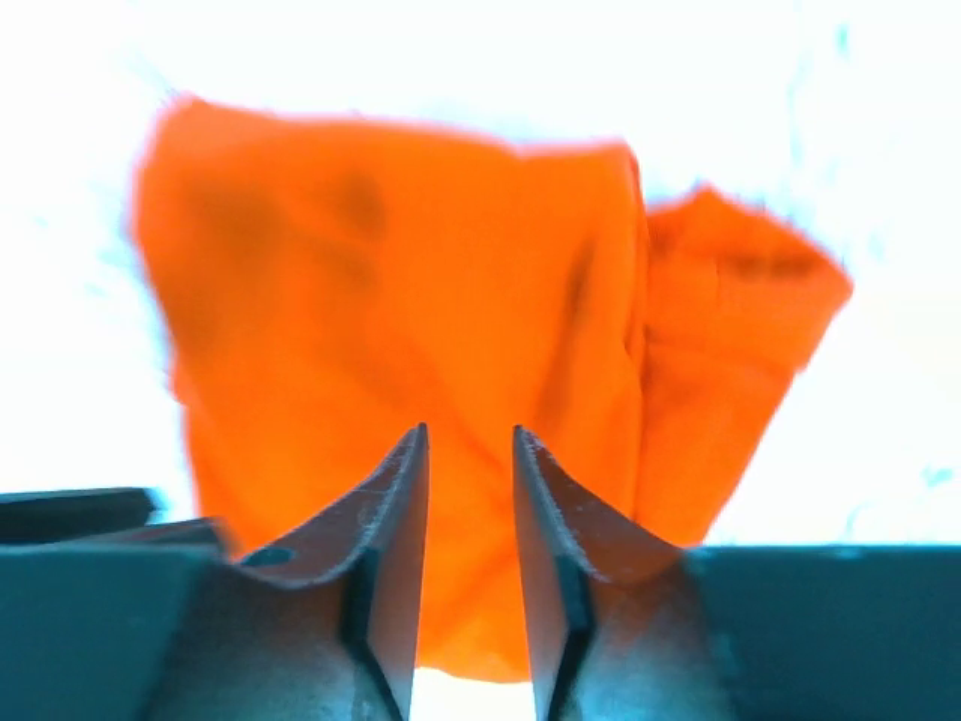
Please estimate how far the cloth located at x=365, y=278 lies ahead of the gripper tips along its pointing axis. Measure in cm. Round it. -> 8
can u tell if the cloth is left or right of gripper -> left
